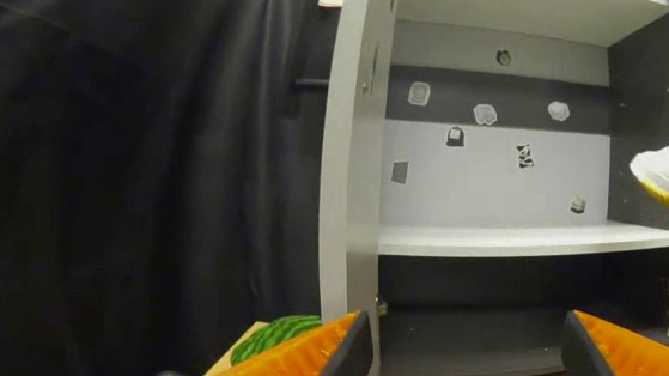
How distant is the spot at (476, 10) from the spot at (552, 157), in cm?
Roughly 34.5 cm in a straight line.
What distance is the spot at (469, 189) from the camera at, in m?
Depth: 0.657 m.
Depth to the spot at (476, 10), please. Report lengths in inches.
That's 21.9 in.
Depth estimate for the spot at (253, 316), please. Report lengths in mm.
It's roughly 987 mm from the lens.
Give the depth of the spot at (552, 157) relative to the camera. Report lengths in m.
About 0.626 m.
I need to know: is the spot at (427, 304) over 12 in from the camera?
yes
